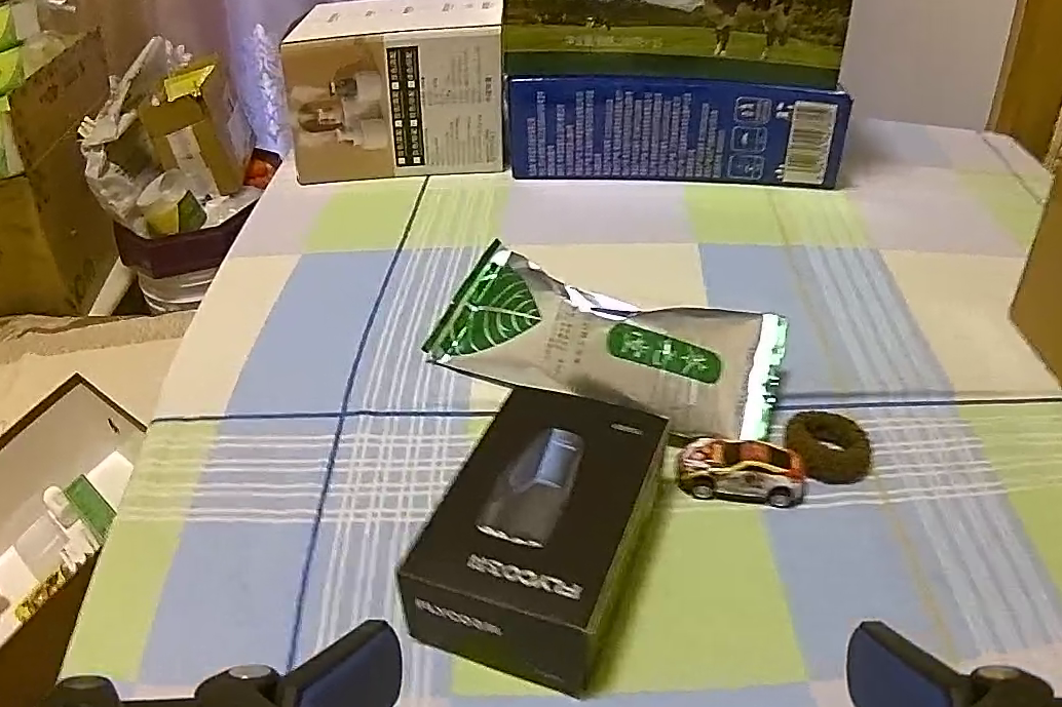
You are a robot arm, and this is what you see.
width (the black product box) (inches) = 3.2
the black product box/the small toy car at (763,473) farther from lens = small toy car
